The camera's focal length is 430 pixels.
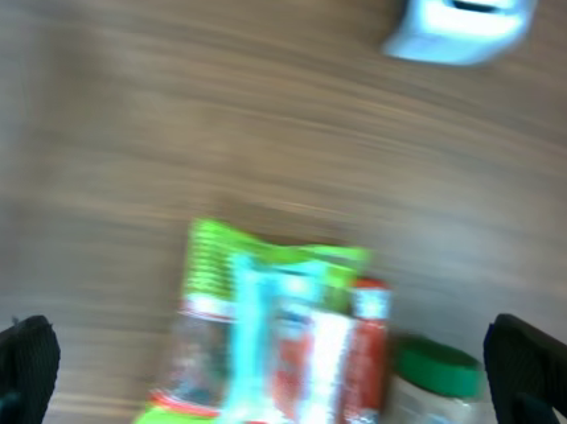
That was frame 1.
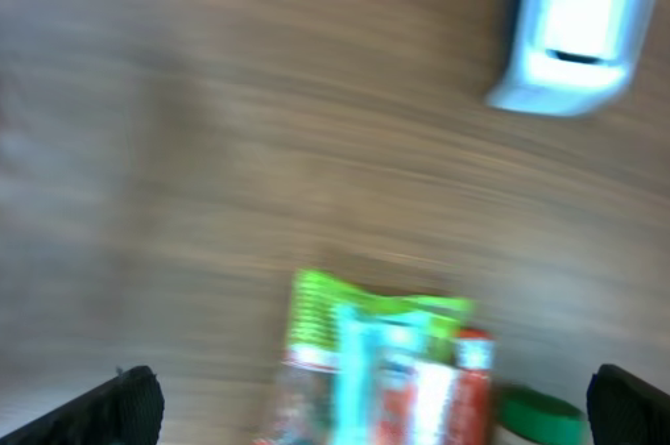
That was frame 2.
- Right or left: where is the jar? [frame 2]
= right
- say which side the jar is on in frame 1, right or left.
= right
